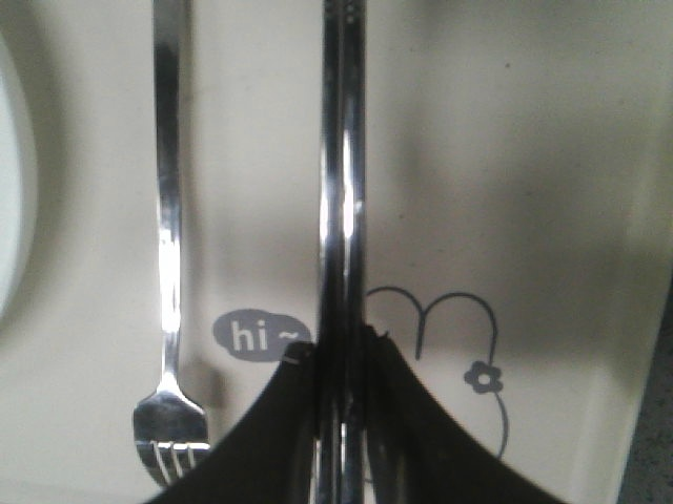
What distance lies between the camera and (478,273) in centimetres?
15.8

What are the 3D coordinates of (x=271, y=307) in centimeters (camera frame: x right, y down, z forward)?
(-2.0, 2.2, 16.6)

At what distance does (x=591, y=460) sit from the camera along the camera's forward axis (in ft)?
0.550

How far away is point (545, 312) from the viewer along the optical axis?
0.520ft

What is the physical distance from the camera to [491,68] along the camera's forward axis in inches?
5.69

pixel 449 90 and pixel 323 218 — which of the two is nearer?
pixel 323 218

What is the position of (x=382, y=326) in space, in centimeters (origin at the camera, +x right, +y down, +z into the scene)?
(1.6, 2.7, 16.4)

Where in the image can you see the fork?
(169, 264)

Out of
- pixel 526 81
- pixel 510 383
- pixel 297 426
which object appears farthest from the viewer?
pixel 510 383

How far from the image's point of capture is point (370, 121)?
150 mm

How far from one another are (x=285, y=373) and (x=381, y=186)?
0.074 metres

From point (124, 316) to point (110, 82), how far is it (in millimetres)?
73

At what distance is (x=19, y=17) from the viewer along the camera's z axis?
0.495 feet

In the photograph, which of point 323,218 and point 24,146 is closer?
point 323,218

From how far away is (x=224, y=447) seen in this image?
75 mm

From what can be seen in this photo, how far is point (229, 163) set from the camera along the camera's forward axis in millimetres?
156

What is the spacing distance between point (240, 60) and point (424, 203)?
0.068 m

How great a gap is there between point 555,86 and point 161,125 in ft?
0.369

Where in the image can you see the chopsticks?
(344,188)
